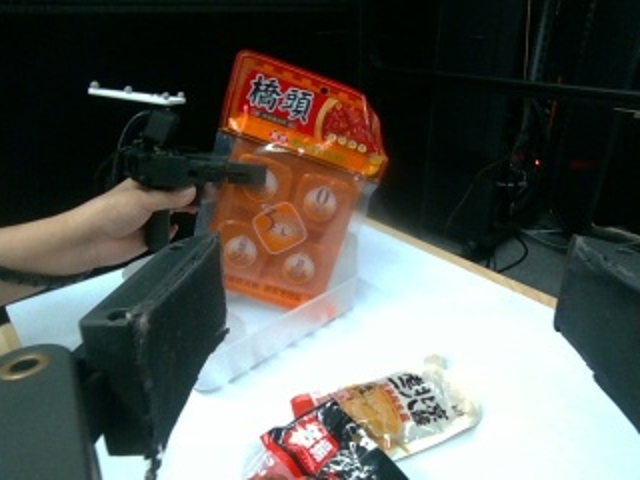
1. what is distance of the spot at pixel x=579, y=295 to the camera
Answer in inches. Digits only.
3
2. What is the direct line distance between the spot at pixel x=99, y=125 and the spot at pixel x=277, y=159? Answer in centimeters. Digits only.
94
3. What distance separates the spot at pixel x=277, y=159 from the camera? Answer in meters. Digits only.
0.47
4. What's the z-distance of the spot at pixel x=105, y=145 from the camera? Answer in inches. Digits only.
49
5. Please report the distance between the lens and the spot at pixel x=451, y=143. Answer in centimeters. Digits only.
162
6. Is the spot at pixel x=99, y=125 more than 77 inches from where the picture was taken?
No
